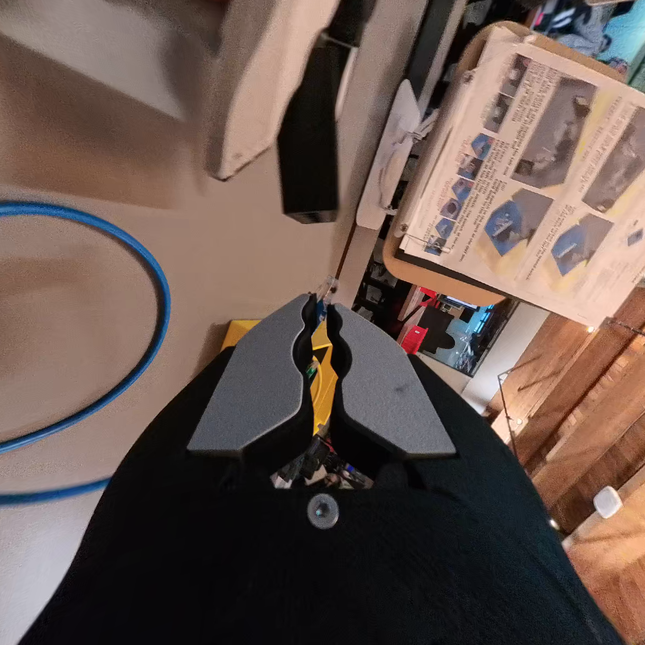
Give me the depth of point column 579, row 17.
about 172.7 cm
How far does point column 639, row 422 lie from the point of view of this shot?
about 324.5 cm
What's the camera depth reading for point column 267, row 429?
about 6.8 cm
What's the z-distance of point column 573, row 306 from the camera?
about 48.6 cm
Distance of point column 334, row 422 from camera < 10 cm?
yes
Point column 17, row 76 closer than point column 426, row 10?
yes
